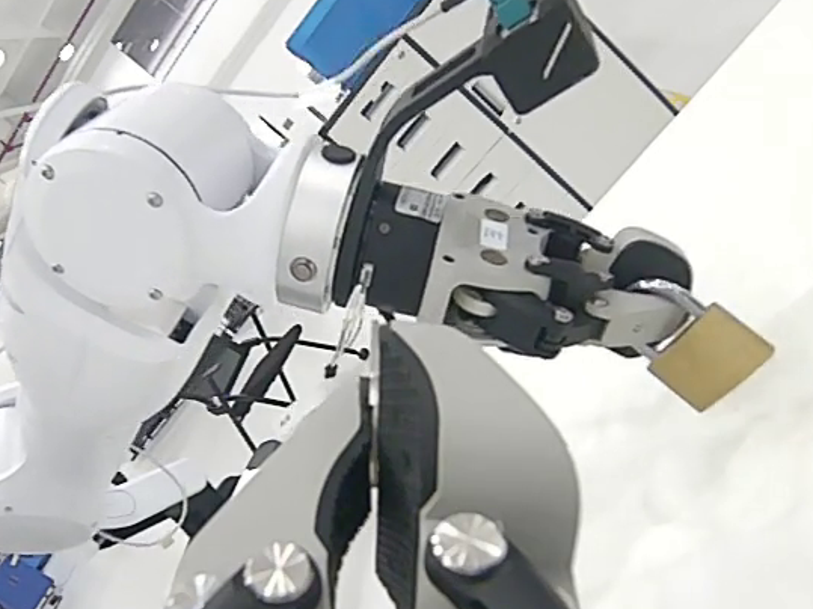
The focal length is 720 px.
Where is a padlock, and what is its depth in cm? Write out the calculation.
Location: (714, 353)
Opposite edges: (659, 379), (719, 305)
Apparent size = √((719 − 659)² + (379 − 305)²) = 95 px
Real size ≈ 4.0 cm
Distance = focal length × real size / apparent size = 720 × 4.0 / 95 = 30.3 cm
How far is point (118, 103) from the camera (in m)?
0.32
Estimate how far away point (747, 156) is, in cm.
44.5
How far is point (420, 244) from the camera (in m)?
0.30
